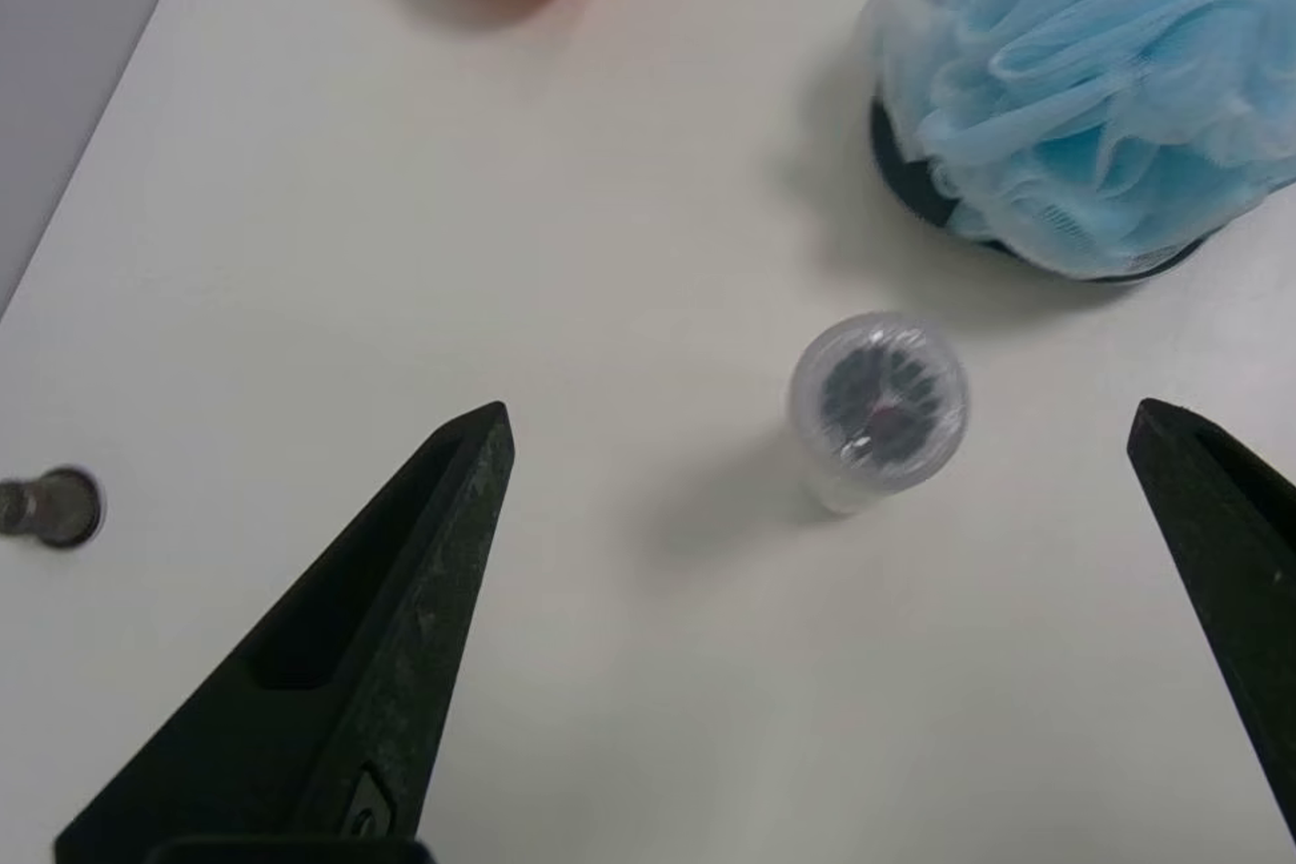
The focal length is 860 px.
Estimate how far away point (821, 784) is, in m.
0.324
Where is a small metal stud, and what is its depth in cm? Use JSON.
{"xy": [44, 509], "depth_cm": 34.6}
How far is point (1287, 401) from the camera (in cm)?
31.6
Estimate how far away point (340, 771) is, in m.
0.076
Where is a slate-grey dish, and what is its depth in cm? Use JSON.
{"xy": [915, 195], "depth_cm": 32.3}
